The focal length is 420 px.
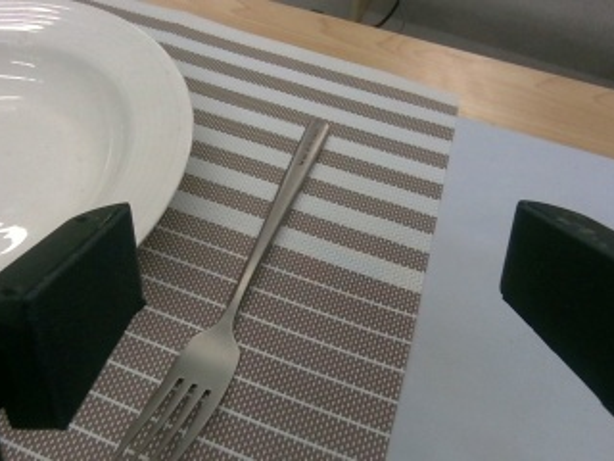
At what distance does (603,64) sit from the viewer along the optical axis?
1.540 meters

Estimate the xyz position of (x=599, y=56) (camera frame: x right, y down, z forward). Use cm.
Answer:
(107.3, -63.8, 156.2)

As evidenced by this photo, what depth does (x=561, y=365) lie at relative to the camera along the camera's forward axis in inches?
7.22

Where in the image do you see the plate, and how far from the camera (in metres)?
(0,123), 0.214 metres

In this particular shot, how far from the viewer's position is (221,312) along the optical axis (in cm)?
18.1

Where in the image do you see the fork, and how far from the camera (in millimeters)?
[213, 358], 169 millimeters

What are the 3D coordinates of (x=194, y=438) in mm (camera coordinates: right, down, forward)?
(-42, 78, 154)

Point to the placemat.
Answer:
(346,260)

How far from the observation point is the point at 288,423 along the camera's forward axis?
161 millimetres

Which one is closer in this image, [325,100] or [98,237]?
[98,237]

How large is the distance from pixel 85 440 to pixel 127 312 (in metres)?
0.101

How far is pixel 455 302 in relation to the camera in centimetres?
19.5

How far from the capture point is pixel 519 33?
5.253 ft

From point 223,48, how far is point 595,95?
276 mm

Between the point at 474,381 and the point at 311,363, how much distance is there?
0.225 ft

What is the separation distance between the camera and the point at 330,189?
22.3 cm

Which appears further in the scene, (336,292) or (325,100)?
(325,100)

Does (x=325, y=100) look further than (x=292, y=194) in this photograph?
Yes

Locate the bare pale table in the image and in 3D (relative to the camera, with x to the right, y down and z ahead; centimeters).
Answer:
(461,325), at (6.9, 4.3, 18.9)

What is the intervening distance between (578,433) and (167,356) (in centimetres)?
16.8

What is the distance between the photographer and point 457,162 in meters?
0.241
